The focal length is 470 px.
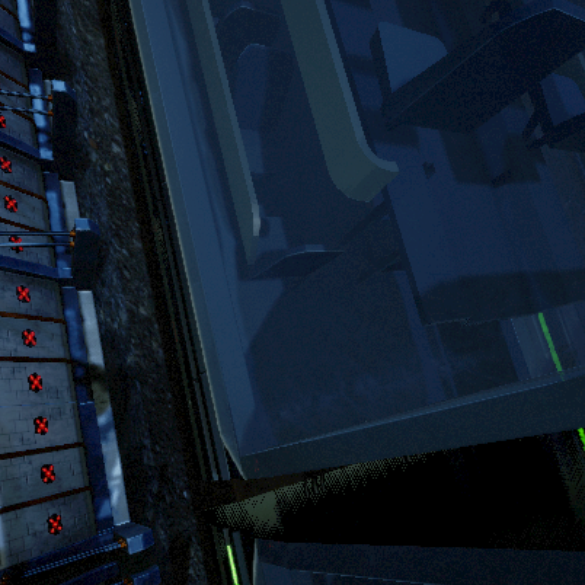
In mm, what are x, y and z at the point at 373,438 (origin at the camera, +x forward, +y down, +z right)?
(1762, 578, 321)

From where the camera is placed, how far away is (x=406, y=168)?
2473 millimetres

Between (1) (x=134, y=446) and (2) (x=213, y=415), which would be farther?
(1) (x=134, y=446)

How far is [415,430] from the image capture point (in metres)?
1.60

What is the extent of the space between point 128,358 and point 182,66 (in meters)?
2.95

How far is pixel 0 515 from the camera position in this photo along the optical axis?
3216 mm

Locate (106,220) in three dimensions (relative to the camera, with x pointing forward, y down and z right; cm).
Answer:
(572, -81, -213)

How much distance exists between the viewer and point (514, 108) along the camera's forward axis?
10.5 feet

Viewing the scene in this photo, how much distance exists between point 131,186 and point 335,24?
4342mm

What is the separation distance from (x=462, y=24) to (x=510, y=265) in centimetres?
175

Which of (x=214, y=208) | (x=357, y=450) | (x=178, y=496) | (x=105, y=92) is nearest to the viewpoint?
(x=357, y=450)

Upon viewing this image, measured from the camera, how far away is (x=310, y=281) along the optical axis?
14.0 ft

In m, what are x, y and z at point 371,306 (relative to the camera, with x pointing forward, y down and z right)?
(4.45, 0.15, 0.78)

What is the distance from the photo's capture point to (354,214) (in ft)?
15.7

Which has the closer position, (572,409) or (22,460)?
(572,409)

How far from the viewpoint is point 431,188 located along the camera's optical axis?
276 centimetres

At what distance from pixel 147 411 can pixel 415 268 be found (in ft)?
12.8

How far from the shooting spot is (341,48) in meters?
2.62

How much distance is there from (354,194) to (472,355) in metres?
2.86

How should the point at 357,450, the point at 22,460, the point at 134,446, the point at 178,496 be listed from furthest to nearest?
the point at 178,496
the point at 134,446
the point at 22,460
the point at 357,450

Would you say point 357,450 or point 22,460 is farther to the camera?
point 22,460

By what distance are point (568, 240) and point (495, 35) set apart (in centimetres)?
174

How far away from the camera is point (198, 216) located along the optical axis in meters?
3.15
